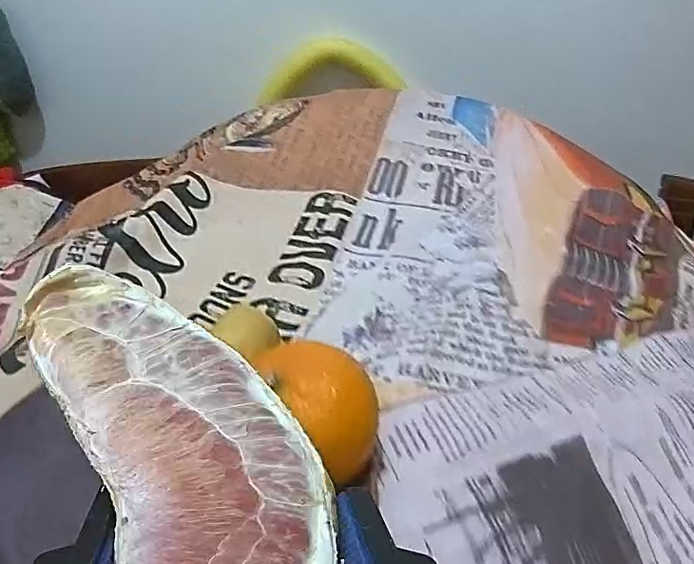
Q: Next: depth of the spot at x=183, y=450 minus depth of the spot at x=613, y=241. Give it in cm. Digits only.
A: -36.0
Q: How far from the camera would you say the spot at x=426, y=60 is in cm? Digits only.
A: 136.4
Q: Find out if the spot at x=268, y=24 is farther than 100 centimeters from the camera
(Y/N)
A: Y
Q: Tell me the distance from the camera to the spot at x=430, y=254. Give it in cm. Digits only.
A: 44.9
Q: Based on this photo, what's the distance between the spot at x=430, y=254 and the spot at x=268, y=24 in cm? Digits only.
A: 113.0
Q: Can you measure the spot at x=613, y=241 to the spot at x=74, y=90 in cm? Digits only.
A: 153.1
